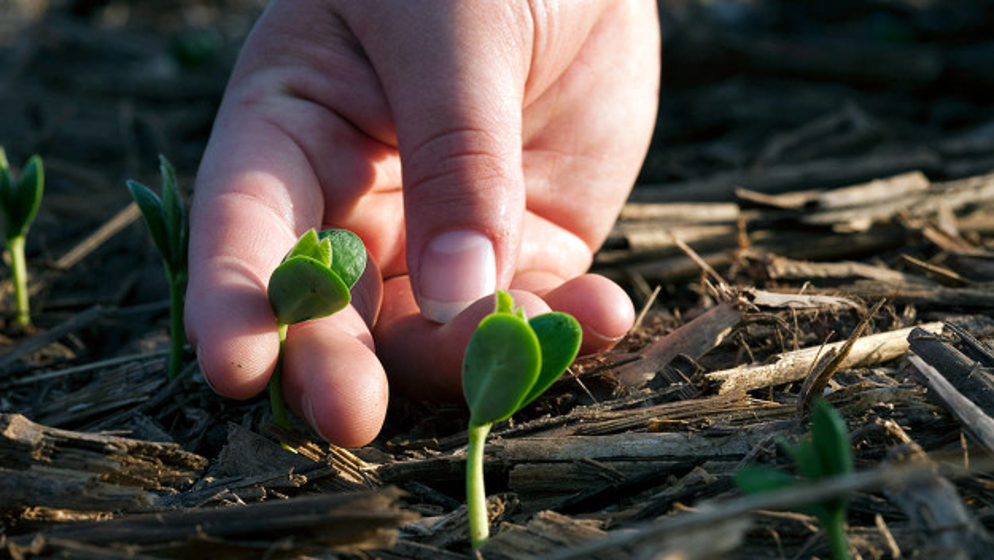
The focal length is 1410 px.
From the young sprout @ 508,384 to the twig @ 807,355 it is 8.3 centimeters.
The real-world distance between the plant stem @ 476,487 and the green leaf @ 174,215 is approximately 10.4 centimeters.
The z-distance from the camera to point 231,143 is 29.9 centimeters.
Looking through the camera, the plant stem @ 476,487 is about 22.7 centimeters away.
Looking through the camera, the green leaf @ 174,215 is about 29.4 centimeters away.
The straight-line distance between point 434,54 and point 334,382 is 7.3 centimeters.
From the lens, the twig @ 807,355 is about 27.7 centimeters away.
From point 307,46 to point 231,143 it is 3.3 centimeters.
